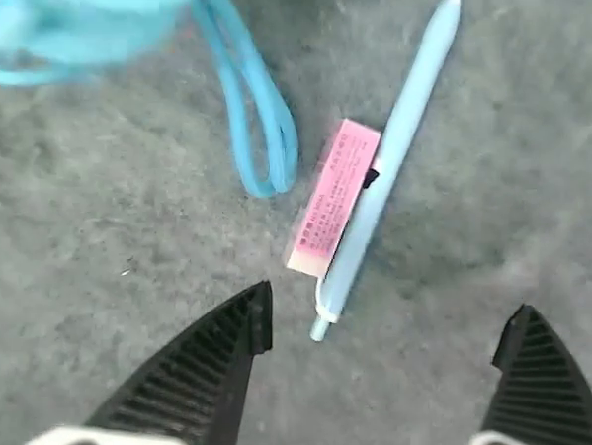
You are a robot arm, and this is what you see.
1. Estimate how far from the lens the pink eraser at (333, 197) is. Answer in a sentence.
It's 165 millimeters away.
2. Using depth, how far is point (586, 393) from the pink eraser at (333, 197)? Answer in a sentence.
It's about 100 millimeters.
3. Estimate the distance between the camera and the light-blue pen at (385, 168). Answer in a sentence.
It's roughly 169 millimeters from the lens.
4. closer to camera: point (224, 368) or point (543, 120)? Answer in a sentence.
Point (224, 368) is closer.
